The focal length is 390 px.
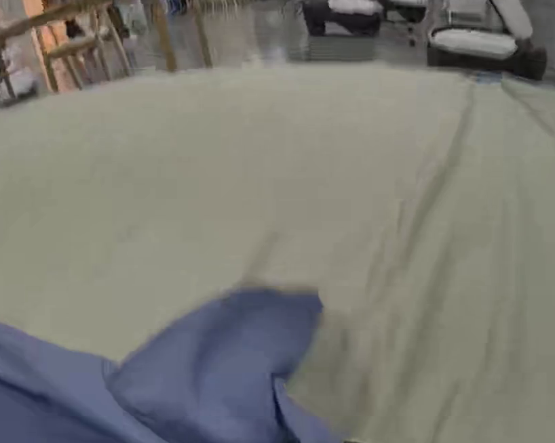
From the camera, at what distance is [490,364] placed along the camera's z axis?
0.214 metres

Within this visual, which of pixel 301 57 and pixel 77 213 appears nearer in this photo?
pixel 77 213

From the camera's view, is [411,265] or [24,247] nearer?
[411,265]

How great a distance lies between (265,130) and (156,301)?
0.320m

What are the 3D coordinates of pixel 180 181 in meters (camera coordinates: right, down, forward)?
(-0.114, -0.048, 0.447)

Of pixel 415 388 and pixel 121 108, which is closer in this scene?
pixel 415 388

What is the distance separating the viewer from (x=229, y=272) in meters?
0.311

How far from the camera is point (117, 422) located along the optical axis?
16.2 centimetres

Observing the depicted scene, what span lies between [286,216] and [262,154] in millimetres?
142

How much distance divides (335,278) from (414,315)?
2.69 inches

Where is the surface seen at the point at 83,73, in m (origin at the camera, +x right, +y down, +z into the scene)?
(-1.793, -1.407, 3.177)

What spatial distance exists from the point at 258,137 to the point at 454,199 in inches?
10.82

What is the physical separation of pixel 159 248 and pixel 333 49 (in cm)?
312.1

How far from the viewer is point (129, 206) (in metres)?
0.417

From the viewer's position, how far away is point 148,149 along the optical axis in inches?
21.27

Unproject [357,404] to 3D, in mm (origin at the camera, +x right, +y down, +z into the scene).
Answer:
(47, 108, 207)

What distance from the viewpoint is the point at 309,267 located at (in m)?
0.307

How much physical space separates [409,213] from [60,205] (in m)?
0.413

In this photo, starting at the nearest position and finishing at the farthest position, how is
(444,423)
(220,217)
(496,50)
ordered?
(444,423) < (220,217) < (496,50)

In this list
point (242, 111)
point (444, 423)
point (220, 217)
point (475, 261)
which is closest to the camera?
point (444, 423)

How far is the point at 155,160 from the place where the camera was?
0.504 meters

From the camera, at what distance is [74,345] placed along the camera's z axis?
266mm

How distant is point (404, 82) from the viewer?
2.292ft
